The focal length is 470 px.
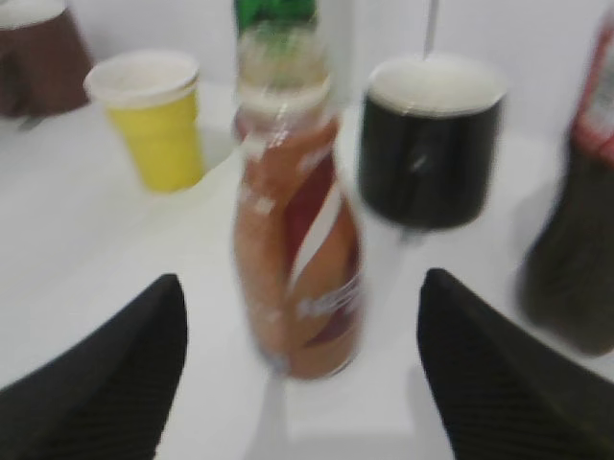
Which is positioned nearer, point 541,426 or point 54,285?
point 541,426

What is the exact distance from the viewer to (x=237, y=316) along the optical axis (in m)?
0.286

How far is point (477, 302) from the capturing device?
4.00 inches

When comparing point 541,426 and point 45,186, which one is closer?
point 541,426

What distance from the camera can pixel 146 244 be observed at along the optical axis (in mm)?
349

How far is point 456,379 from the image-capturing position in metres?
0.096

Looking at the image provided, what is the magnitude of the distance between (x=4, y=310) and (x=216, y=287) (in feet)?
0.496

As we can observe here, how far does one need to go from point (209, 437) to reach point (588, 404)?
209mm

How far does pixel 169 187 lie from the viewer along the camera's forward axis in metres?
0.386

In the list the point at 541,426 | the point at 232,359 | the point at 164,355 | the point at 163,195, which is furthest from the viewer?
the point at 163,195

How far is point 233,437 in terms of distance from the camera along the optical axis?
0.766ft

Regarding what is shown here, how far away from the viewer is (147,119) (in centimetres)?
33.6

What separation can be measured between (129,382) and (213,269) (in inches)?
9.33

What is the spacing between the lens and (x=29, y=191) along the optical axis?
43.3 centimetres

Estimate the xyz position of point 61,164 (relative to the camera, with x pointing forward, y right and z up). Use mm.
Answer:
(456, -238, 46)

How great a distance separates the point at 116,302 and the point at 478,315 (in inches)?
10.83

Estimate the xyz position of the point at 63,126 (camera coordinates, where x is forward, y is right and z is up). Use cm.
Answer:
(51.3, -26.5, 9.3)
